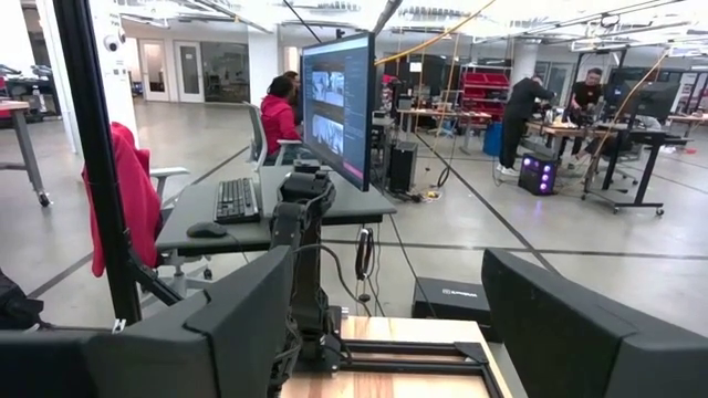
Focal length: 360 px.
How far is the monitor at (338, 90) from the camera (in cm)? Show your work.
Real size ≈ 41.8 cm
Endpoints: (338, 40), (338, 173)
Size in pixels = 173 - 40 = 133 px
Depth = focal length * real size / size in pixels = 360 * 41.8 / 133 = 113.1 cm
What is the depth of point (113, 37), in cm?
376.1
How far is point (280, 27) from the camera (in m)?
5.465
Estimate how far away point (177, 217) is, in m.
1.256
